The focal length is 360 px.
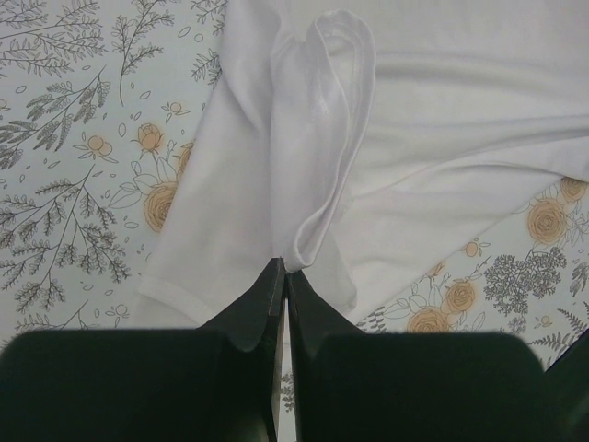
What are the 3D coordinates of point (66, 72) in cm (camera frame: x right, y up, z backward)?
(-15.9, 10.9, -25.7)

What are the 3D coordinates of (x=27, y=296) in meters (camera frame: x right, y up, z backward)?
(-0.191, -0.053, -0.262)

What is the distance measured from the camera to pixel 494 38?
304 mm

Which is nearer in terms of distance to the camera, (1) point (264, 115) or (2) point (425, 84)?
(1) point (264, 115)

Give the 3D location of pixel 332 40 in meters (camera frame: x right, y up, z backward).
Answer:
(0.034, 0.137, -0.267)

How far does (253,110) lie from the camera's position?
26.9 centimetres

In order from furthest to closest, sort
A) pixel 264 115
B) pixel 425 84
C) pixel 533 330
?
pixel 533 330
pixel 425 84
pixel 264 115

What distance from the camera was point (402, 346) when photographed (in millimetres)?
32

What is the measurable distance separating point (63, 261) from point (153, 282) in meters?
0.066

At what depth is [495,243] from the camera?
316mm

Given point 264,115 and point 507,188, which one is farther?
point 507,188

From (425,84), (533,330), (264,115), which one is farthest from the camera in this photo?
(533,330)

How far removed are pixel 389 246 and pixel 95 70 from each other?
263 mm

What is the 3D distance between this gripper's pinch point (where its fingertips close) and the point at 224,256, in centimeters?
14.1

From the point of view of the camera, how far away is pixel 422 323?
1.017 ft

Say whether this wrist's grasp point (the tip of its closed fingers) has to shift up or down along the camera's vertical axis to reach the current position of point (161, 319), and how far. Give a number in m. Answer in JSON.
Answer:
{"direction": "down", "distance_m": 0.056}

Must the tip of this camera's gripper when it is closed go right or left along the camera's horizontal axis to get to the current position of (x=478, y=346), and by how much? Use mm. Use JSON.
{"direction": "right", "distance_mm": 18}

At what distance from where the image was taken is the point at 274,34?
26.7 centimetres

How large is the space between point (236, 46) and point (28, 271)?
225mm

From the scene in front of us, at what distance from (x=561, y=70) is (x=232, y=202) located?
0.311 m

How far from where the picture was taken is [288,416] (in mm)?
63

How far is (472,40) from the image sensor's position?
301 mm

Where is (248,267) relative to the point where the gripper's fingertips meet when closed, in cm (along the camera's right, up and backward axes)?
(-3.0, -1.6, -13.5)

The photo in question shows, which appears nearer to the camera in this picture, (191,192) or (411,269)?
(191,192)

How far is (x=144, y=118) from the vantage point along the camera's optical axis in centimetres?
26.7

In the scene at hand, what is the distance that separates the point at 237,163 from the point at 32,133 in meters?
0.148

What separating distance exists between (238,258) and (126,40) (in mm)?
181
